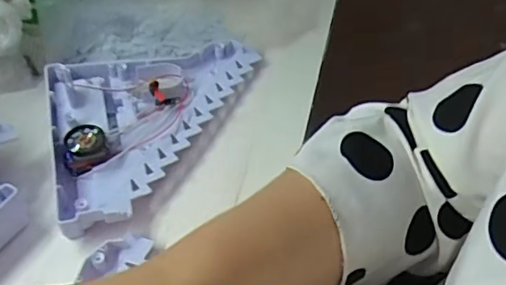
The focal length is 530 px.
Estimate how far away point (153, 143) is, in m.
0.368
